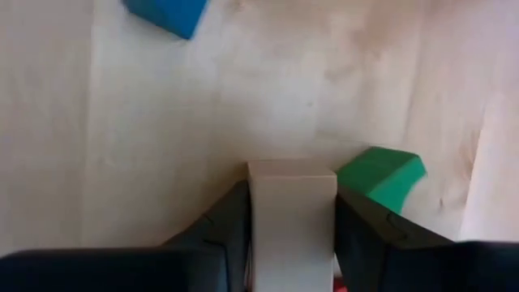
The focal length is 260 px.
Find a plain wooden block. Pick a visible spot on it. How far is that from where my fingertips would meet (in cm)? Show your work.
Where the fingertips would meet: at (286, 191), depth: about 10.9 cm
Plain wooden block: at (293, 183), depth: about 8.5 cm
Forward = object depth - fingertip depth = 8.5 - 10.9 = -2.4 cm
Right of the fingertips: about 0.0 cm
Down from the fingertips: about -0.7 cm
Total distance = sqrt(forward^2 + right^2 + down^2) = sqrt((-2.4)^2 + 0.0^2 + (-0.7)^2) = 2.5 cm
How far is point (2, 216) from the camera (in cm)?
9.6
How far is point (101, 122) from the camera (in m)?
0.099
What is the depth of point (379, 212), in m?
0.075
